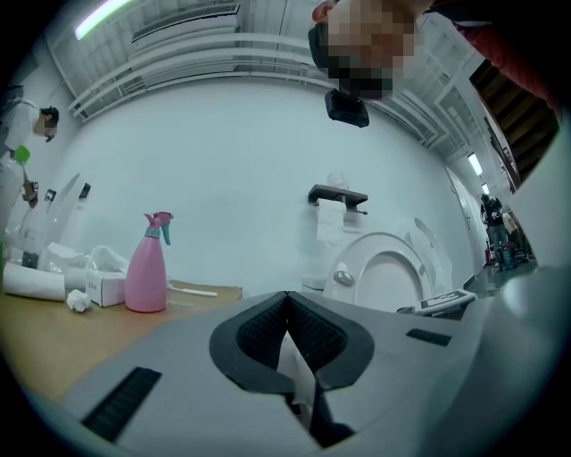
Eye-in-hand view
How much distance separates the camera from the spot at pixel (x=330, y=206)?
21.5 inches.
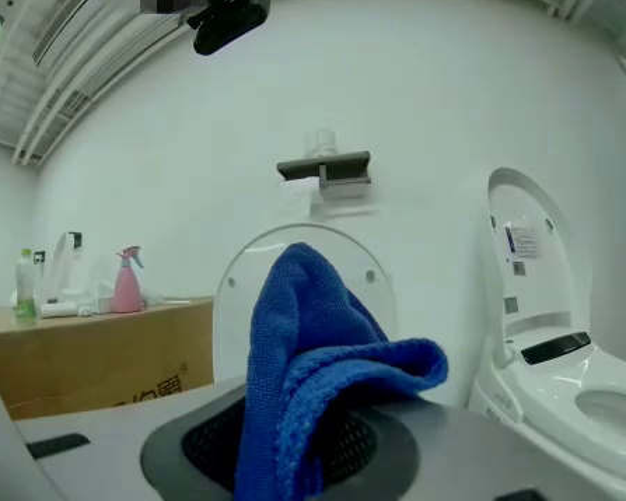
How much distance separates the camera from the spot at pixel (x=223, y=83)?
37.5 inches.
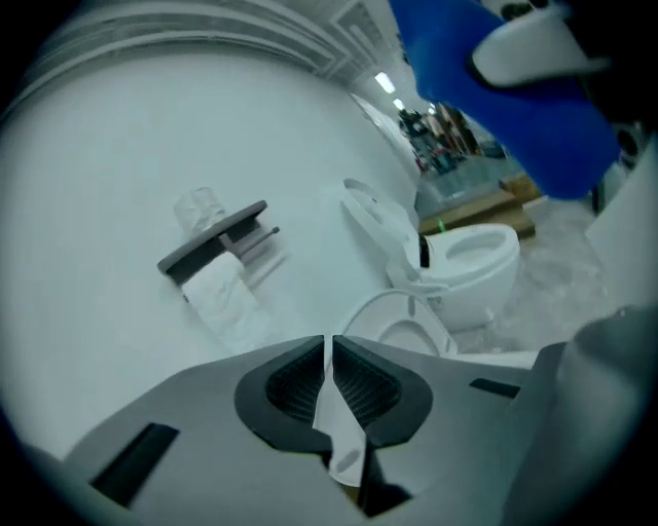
How much distance separates the camera from the spot at pixel (x=252, y=168)?
20.6 inches.
